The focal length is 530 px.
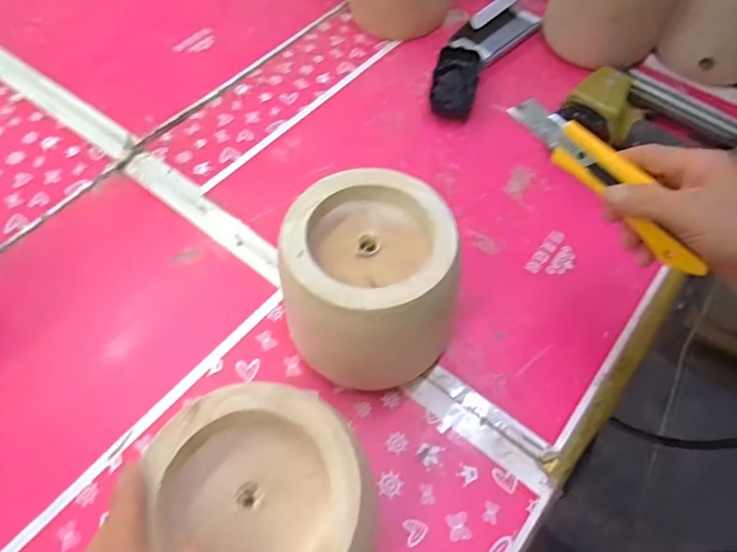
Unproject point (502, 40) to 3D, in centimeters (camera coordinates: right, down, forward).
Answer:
(17.3, -30.3, 68.0)

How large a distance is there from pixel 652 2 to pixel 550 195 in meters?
0.29

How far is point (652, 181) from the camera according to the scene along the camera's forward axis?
35.4 centimetres

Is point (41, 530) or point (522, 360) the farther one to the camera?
point (522, 360)

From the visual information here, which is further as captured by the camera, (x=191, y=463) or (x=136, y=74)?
(x=136, y=74)

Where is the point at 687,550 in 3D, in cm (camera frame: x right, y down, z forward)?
(62.8, 53.8, 103.7)

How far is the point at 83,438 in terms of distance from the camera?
42.7cm

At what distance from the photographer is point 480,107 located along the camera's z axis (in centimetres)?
62.4

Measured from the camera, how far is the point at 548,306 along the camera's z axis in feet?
1.61

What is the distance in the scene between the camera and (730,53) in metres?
0.59

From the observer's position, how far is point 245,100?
63.7cm

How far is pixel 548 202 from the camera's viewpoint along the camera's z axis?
548 millimetres

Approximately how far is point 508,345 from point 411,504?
0.531 feet

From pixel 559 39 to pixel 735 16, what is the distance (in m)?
0.18

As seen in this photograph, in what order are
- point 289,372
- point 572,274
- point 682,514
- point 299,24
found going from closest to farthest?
point 289,372 → point 572,274 → point 299,24 → point 682,514

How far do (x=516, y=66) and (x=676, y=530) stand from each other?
3.146ft

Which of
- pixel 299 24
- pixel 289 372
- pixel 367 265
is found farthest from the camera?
pixel 299 24

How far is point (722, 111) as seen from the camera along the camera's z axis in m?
0.60

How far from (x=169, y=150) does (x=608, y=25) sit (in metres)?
0.54

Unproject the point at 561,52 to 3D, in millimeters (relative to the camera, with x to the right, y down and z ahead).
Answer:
(245, -283, 668)

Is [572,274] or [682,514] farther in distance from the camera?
[682,514]

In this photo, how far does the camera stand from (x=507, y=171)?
0.57 metres

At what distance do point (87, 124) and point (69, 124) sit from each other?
21 millimetres
